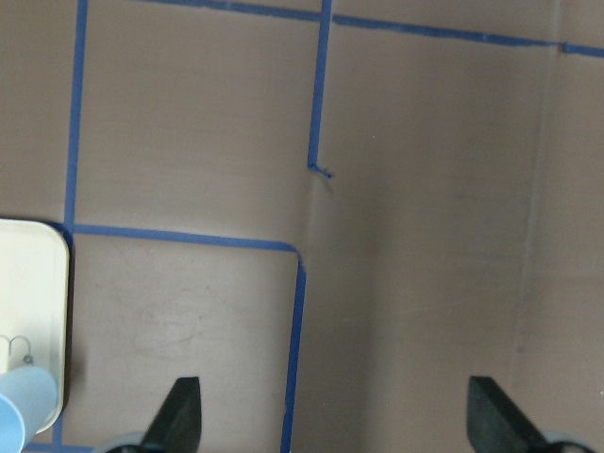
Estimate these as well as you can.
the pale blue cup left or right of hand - Left
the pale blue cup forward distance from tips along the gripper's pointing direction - 0.233 m
